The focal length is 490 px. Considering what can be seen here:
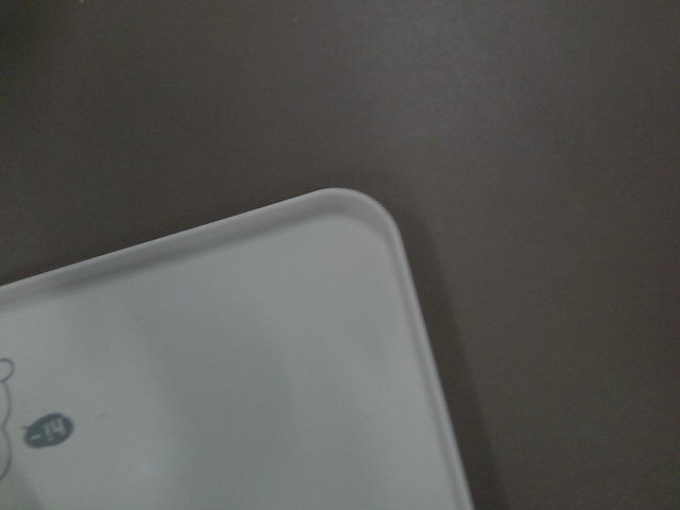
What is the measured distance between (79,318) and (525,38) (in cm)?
28.1

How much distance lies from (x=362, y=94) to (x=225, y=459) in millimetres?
203

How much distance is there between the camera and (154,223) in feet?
0.88

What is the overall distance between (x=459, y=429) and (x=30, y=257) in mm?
248

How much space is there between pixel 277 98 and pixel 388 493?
0.21 meters

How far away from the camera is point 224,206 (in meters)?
0.27

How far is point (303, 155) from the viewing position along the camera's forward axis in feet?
0.87

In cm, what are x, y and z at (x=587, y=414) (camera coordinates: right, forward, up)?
(11.6, 23.2, -7.6)

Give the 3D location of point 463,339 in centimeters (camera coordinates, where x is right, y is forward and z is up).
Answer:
(6.0, 24.3, -4.3)

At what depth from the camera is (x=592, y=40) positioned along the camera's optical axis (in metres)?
0.26

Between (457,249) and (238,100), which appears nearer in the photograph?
(457,249)

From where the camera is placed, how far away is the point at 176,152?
272 millimetres

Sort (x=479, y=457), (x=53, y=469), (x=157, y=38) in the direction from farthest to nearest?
(x=157, y=38), (x=53, y=469), (x=479, y=457)

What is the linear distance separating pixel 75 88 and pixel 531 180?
0.851 feet

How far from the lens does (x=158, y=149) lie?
0.27m

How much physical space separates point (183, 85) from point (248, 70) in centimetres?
3.8

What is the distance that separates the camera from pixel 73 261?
0.888 ft

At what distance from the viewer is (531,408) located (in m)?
0.23

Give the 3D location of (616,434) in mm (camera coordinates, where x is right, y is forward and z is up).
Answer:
(129, 230, -85)

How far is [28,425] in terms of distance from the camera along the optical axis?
0.857 feet

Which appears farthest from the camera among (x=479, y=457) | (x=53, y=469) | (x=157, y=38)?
(x=157, y=38)

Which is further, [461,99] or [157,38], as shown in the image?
[157,38]

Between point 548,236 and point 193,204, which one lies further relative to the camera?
point 193,204
